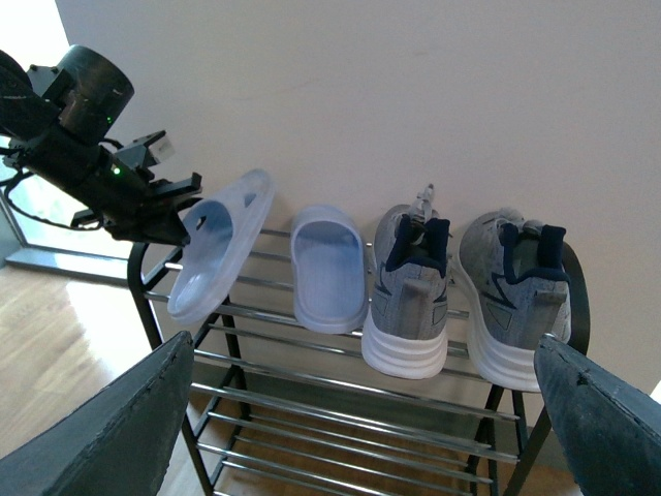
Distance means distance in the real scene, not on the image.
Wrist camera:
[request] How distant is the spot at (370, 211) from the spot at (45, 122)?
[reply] 38.4 cm
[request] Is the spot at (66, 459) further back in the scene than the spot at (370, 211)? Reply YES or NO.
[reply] NO
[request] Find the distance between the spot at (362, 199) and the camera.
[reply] 57.7 cm
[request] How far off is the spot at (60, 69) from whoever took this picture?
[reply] 34.9 cm
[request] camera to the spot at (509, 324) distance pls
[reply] 34.1 cm
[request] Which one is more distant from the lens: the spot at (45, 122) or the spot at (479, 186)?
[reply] the spot at (479, 186)
